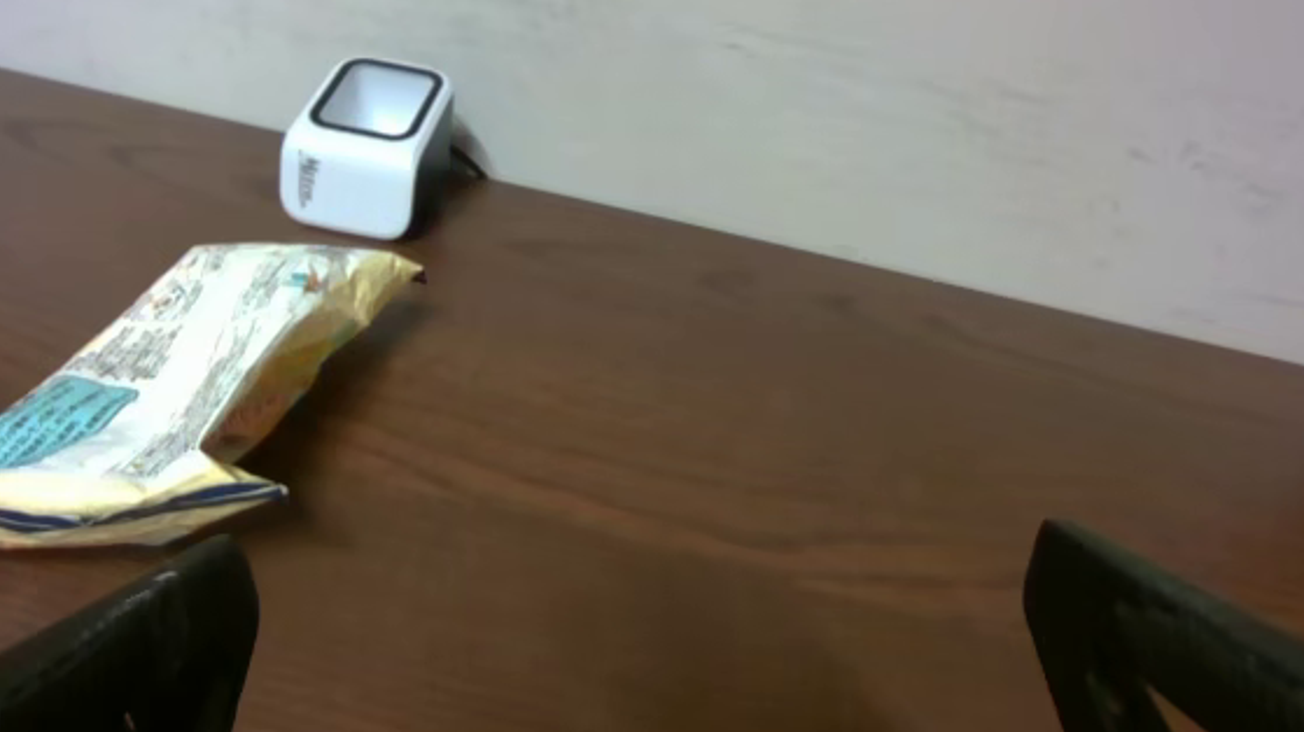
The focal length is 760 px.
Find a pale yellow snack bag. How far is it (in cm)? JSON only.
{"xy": [99, 467], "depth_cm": 24.8}
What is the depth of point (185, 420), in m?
0.270
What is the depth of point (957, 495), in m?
0.389
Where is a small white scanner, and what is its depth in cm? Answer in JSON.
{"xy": [367, 141], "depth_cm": 48.3}
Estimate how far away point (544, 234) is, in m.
0.559
